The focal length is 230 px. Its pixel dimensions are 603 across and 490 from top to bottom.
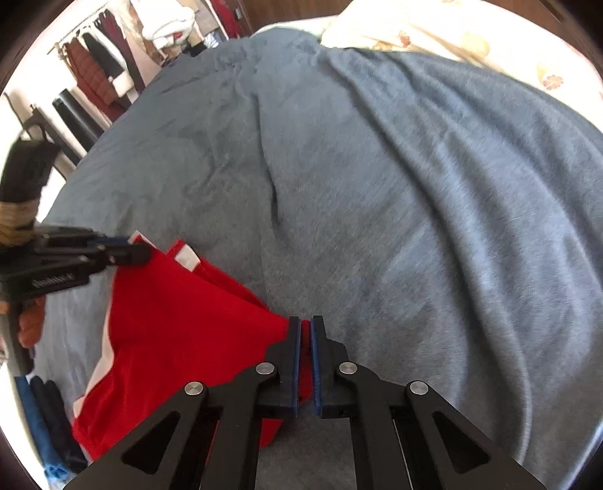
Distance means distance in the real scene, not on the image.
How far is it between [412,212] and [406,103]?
176 millimetres

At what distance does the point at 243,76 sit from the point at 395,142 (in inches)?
15.84

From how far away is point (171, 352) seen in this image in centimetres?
14.5

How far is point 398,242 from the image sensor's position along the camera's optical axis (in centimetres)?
14.9

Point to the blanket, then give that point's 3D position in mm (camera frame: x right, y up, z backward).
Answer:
[377,188], at (57, 56, -173)

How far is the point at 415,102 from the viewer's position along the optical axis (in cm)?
21.6

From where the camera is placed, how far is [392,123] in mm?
194

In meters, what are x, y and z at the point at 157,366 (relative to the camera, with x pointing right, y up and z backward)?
(-0.116, -0.084, -0.142)

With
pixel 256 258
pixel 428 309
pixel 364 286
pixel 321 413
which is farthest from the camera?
pixel 256 258

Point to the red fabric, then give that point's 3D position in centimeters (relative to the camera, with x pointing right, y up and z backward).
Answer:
(181, 332), at (-9.1, -5.3, -14.8)

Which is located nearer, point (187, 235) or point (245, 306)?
point (245, 306)

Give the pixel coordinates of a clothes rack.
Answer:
(101,63)

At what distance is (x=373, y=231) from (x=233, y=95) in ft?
1.256

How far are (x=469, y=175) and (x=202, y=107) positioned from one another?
47.2 centimetres

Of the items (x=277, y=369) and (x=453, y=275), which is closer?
(x=277, y=369)

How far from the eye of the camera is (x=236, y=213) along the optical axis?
0.684ft

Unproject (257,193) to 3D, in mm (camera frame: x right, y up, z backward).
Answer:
(-44, 61, -209)

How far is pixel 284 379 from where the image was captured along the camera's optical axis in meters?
0.072

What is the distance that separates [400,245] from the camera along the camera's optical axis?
0.147 meters

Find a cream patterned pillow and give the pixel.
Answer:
(433, 34)

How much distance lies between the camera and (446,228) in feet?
0.454
